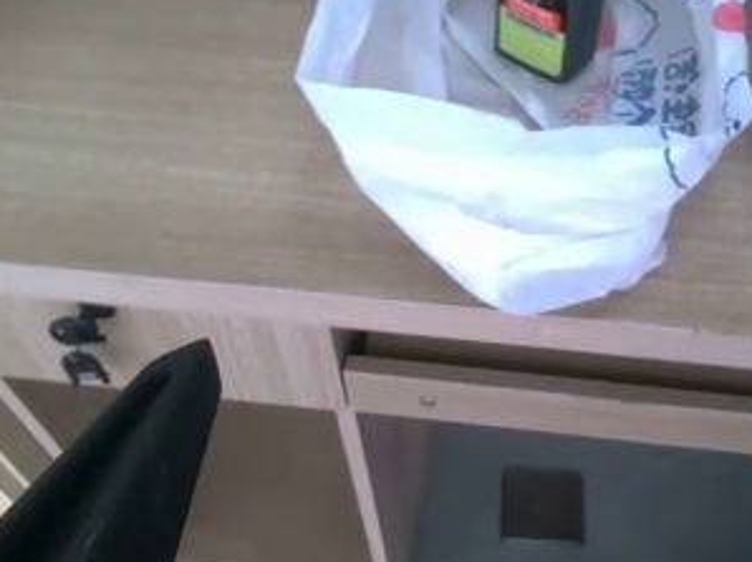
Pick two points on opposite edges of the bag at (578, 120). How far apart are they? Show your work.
Physical size: about 22.7 cm
Opposite edges: (321, 120), (748, 120)
Size in the image = 748 - 321 = 427 px
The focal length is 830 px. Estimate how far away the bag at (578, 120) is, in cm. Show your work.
Distance = focal length * physical size / size in the image = 830 * 22.7 / 427 = 44.1 cm
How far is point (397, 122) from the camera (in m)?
0.401
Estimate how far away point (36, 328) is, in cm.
52.9
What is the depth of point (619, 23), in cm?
56.3
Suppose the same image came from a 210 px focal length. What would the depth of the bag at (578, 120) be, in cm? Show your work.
Distance = focal length * physical size / size in the image = 210 * 22.7 / 427 = 11.2 cm
